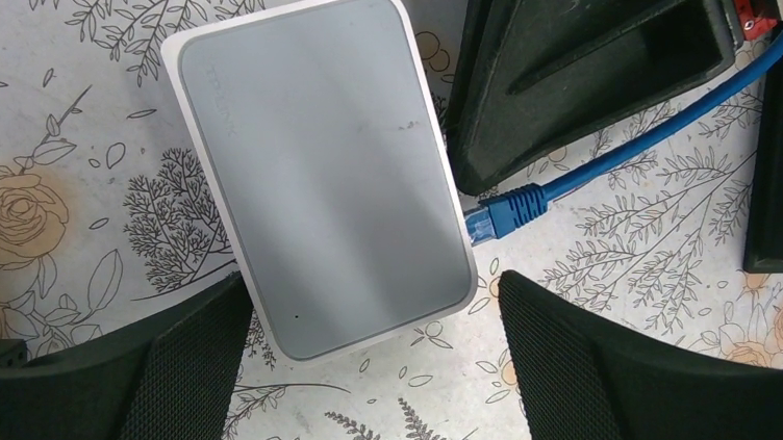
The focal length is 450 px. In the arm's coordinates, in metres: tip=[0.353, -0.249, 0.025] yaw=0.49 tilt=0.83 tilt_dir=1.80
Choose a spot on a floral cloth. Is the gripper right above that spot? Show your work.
Floral cloth: pixel (82, 234)
Spot straight below the gripper: (377, 275)
Offset right in the picture: about -0.091 m
Offset up in the picture: about 0.014 m
Picture right, in the arm's axes = (cos(yaw), sin(yaw)) = (cos(0.49), sin(0.49)) = (0.882, 0.471)
Picture up, in the arm's axes = (-sin(yaw), cos(yaw)) = (-0.471, 0.882)
Move = offset right * picture right + offset up * picture up = -0.091 * (0.882, 0.471) + 0.014 * (-0.471, 0.882) = (-0.087, -0.031) m
Goal = tip + move = (0.353, -0.249) + (-0.087, -0.031) = (0.266, -0.280) m
Length of the move = sqrt((-0.087)^2 + (-0.031)^2) = 0.092 m
Lined up (within 0.02 m)? 0.092 >= 0.02, so no
